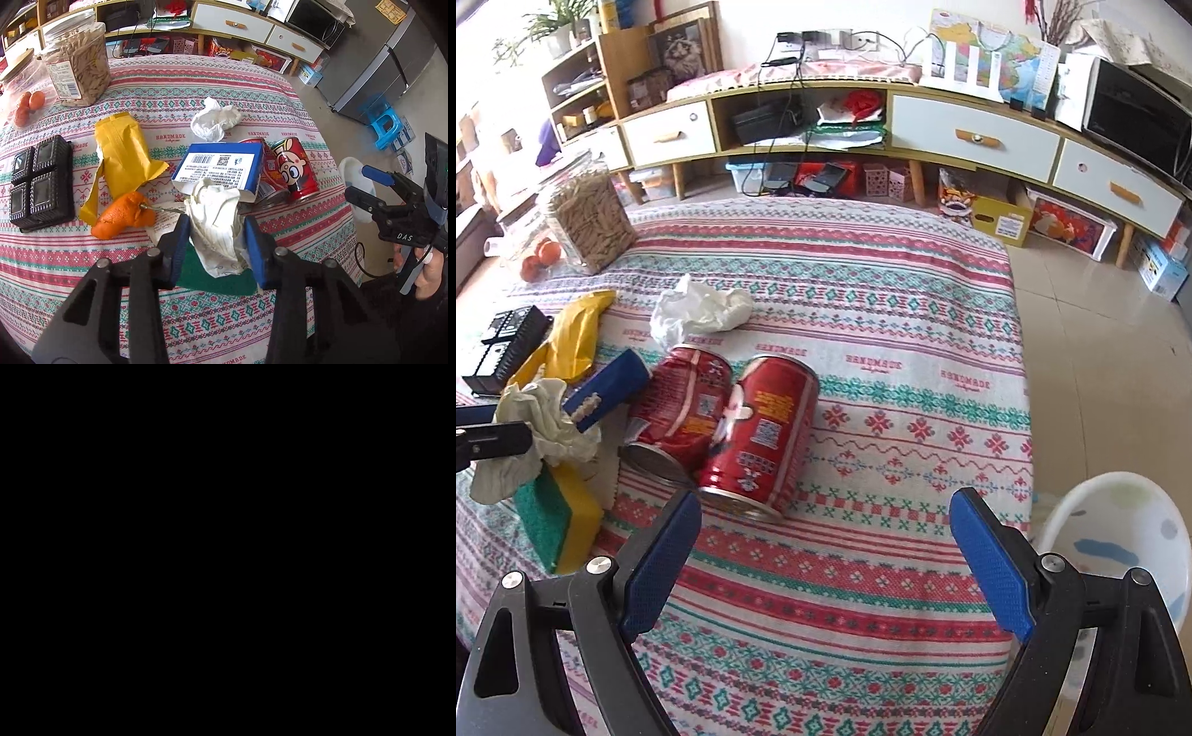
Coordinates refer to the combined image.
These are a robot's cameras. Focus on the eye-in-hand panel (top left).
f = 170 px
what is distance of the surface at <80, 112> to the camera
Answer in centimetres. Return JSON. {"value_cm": 19.7}
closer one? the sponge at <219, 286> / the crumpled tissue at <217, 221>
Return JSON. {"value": "crumpled tissue"}
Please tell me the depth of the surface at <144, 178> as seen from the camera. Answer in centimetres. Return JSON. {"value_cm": 17.9}
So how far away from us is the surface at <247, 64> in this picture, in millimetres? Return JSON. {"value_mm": 380}
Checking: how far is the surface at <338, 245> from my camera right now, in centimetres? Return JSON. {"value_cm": 22.2}
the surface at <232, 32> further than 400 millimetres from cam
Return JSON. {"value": true}
